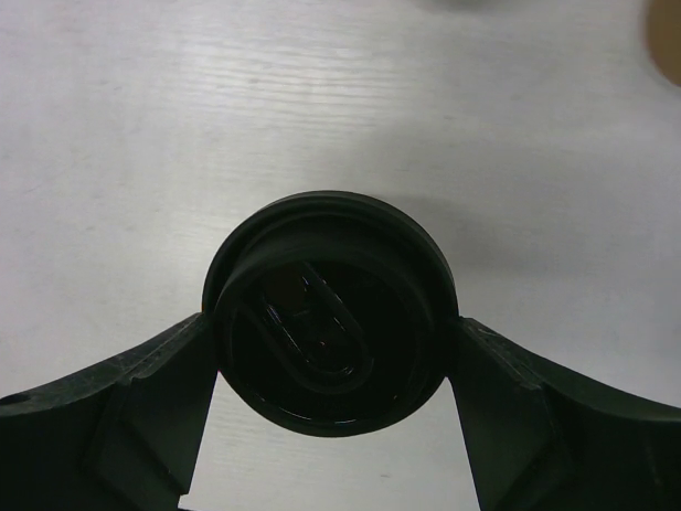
What's the camera's distance to pixel [28, 169]? Give it in mm. Digits only.
238
dist pixel [132, 381] to pixel [449, 304]? Give it in mm. Digits only.
93
Which has more distance from the camera: pixel [158, 374] or pixel [472, 112]?
pixel [472, 112]
How far off is pixel [321, 450] from whoever took this picture? Give it in mm. Digits only.
276
pixel [370, 71] vs pixel [449, 304], which is further away
pixel [370, 71]
How much distance separates the camera from pixel [132, 381]? Give it in mm. Digits only.
83
What's the as-the-crow-flies distance from pixel [370, 71] to pixel [321, 450]? Give it in mm. Digits only.
225
